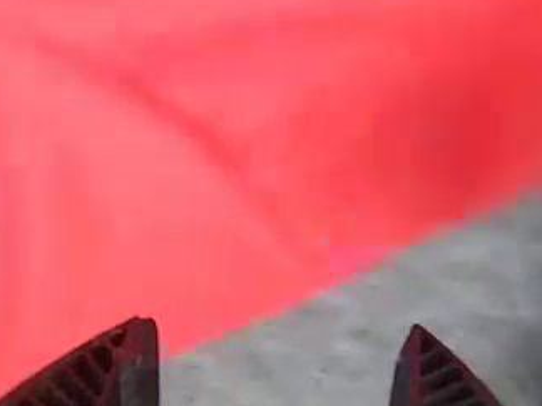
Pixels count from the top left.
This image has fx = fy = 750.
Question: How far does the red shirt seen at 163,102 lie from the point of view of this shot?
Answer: ~18 cm.

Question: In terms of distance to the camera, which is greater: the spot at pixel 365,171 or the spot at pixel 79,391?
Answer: The spot at pixel 365,171.

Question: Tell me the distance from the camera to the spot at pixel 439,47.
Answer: ~18 cm.

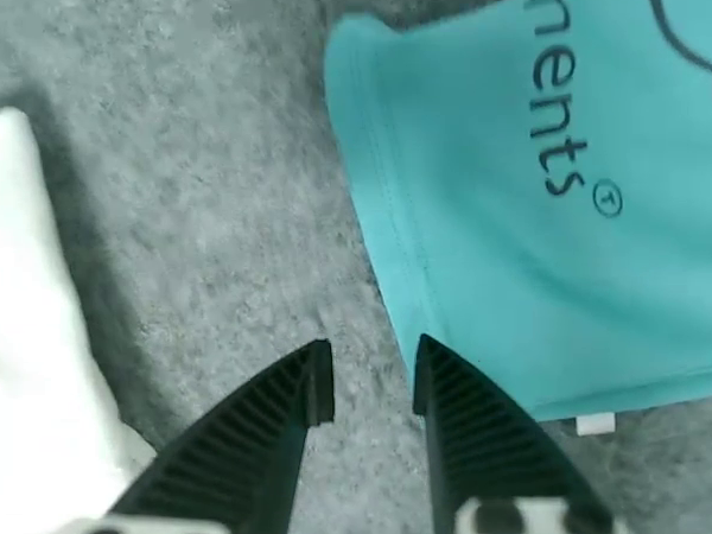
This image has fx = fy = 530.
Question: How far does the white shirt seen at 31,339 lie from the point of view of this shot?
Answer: ~17 cm.

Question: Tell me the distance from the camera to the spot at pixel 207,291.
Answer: ~20 cm.

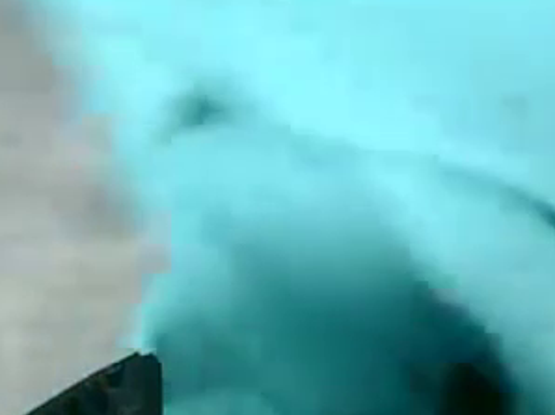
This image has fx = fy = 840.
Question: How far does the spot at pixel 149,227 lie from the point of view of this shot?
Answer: ~12 cm.

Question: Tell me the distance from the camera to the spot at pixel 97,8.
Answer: ~11 cm.

